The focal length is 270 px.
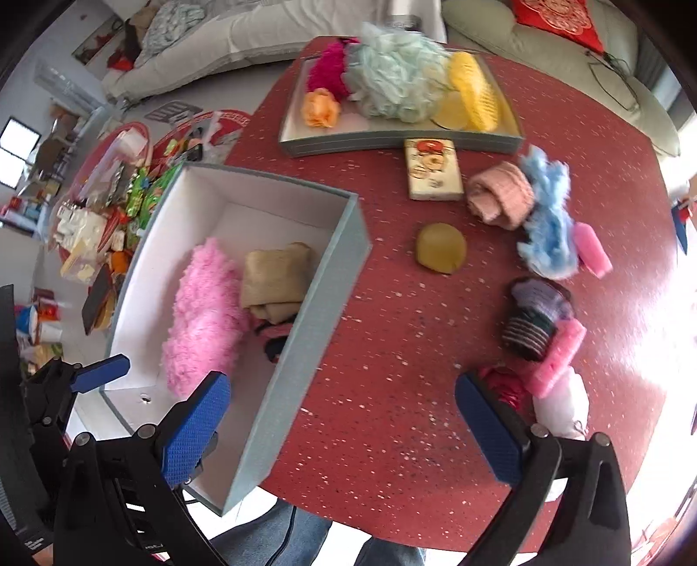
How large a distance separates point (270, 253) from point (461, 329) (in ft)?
0.619

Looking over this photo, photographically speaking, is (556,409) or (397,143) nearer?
(556,409)

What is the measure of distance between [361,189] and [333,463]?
0.982 feet

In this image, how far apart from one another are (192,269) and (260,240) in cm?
8.8

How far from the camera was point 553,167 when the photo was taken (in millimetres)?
191

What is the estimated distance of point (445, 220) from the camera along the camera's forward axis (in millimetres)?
256

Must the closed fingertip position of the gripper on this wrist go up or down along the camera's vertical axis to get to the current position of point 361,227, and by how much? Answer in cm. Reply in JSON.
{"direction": "up", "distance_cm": 9.3}

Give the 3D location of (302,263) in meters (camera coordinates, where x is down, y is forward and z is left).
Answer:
(-0.029, 0.230, 0.034)

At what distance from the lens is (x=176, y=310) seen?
237mm

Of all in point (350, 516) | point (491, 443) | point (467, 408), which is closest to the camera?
point (491, 443)

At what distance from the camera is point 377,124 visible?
282 mm

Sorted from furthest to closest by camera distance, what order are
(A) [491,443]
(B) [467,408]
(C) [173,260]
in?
1. (C) [173,260]
2. (B) [467,408]
3. (A) [491,443]

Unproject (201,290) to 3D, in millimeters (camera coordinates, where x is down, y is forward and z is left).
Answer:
(-7, 233, 135)

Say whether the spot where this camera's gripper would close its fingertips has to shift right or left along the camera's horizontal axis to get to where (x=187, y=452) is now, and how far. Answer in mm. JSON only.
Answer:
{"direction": "left", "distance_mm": 53}

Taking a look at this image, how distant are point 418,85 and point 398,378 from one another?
0.989ft

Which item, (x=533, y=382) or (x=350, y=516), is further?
(x=350, y=516)

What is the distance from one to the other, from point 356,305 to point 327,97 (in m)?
0.260

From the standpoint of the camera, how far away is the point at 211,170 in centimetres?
22.5

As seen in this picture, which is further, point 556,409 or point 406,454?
point 406,454

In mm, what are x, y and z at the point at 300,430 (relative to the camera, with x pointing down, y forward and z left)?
(140, 256, 43)

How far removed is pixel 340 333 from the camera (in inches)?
10.38

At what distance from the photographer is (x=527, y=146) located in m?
0.243

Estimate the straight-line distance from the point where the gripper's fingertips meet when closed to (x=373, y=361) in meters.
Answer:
0.129

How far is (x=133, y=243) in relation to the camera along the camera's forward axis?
559mm

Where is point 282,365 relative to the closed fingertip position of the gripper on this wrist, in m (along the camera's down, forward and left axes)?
(0.008, 0.039, 0.039)

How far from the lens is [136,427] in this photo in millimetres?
196

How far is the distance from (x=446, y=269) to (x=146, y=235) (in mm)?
309
